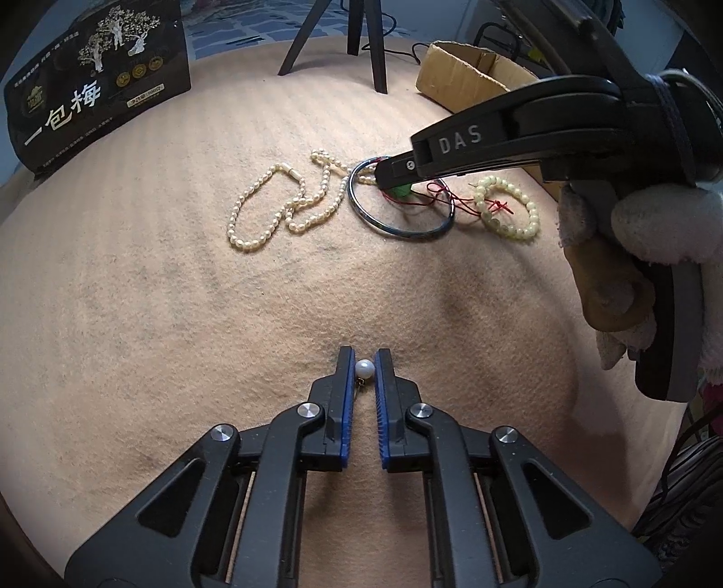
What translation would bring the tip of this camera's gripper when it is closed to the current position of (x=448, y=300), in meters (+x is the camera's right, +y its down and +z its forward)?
(0.046, -0.027, 0.011)

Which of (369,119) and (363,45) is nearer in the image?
(369,119)

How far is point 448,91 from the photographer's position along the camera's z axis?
0.218 m

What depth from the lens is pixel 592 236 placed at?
0.082 metres

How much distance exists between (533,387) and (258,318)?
15.0 cm

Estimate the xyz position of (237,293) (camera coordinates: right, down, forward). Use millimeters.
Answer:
(-60, 4, 126)

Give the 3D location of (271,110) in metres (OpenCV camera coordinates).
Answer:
(-0.079, -0.151, 0.198)

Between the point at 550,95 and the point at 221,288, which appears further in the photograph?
the point at 221,288

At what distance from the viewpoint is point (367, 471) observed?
0.327ft

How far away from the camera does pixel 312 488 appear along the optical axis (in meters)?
0.093

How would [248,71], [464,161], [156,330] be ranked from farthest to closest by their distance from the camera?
[248,71]
[156,330]
[464,161]

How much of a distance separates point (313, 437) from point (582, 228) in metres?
0.121

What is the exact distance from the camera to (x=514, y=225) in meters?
0.177

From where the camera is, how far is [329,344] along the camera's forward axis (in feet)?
0.402

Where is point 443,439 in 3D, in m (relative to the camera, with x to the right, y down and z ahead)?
(0.022, 0.042, 0.065)

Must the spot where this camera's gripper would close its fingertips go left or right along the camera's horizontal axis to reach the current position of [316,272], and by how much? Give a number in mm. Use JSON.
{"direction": "left", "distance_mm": 23}

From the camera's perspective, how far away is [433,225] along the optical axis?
0.533 ft

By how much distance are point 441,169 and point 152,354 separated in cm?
15.0

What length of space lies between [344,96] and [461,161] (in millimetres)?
210

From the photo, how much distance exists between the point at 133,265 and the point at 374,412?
153 millimetres

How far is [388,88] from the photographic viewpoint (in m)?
0.250

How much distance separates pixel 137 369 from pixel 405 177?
0.567ft

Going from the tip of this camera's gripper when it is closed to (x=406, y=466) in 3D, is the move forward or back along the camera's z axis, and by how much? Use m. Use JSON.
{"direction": "back", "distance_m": 0.064}

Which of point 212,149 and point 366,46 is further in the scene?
point 366,46

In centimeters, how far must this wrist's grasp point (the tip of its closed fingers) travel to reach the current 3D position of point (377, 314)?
2.2

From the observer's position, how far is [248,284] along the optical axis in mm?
129

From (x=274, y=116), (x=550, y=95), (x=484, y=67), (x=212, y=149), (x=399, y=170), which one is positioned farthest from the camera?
(x=484, y=67)
